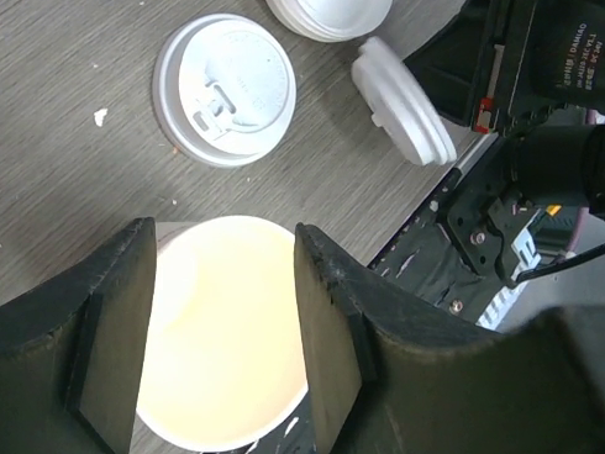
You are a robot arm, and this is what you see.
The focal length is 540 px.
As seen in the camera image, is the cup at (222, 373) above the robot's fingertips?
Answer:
Nope
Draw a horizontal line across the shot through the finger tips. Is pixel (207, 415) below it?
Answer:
Yep
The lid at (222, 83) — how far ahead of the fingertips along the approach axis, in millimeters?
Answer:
148 millimeters
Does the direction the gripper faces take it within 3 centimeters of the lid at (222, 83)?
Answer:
Nope
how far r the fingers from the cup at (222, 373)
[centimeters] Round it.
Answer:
9 centimeters
